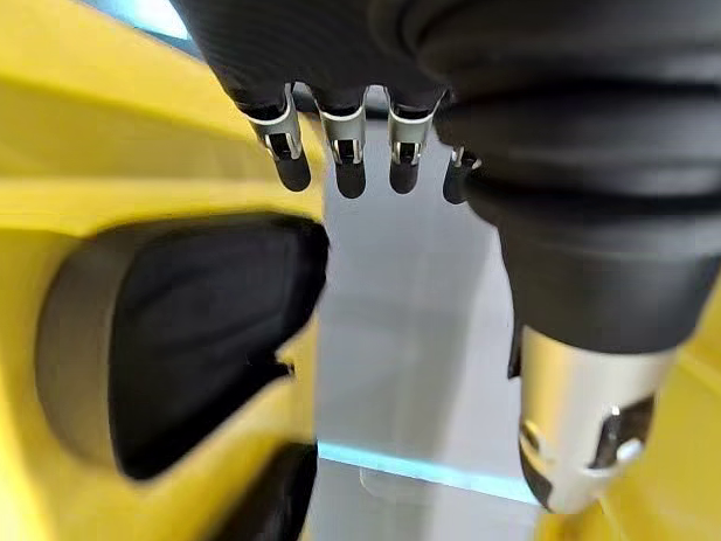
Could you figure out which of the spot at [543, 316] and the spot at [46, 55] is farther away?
The spot at [46, 55] is the more distant one.
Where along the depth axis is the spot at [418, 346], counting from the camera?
Its depth is about 788 mm.
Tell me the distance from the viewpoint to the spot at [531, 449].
About 73 mm.
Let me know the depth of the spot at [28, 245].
Looks like 160 mm.
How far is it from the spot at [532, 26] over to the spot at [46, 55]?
Around 196 mm.
